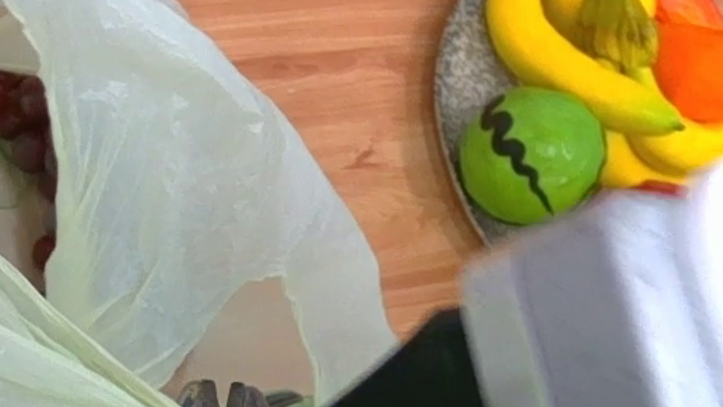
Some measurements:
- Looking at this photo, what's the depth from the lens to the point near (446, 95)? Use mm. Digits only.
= 582
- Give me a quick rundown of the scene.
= A thin, pale plastic bag lies open on a wooden surface at left, with some dark red grape-like fruit visible at the edge. On the right is a speckled grey plate or tray holding yellow bananas, a round green item and something orange. A blurry white and black object covers the lower right.
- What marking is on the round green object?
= It has a dark wavy line running down it.
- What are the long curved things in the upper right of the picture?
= They look like yellow bananas.
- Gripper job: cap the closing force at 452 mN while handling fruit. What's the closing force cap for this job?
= The closing force is capped at 452 mN.
